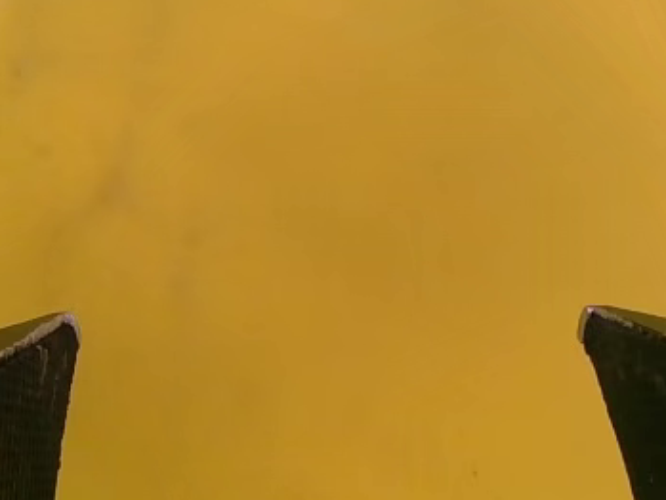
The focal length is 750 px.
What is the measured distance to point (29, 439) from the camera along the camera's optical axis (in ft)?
0.262

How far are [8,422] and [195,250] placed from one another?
0.312 ft

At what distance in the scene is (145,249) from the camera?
0.165m

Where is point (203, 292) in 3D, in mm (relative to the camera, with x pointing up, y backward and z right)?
(-10, -164, -29)

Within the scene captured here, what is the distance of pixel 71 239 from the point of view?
0.162 meters

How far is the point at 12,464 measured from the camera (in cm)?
7.4

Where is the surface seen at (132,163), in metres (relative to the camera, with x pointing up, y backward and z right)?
(0.020, -0.171, -0.047)

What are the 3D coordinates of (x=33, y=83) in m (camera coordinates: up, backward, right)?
(0.039, -0.172, -0.071)

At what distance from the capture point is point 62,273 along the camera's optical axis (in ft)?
0.521

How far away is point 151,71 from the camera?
179mm

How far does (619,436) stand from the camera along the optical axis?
0.328 ft

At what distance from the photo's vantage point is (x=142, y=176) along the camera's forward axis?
170 millimetres

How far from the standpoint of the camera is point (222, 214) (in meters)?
0.172
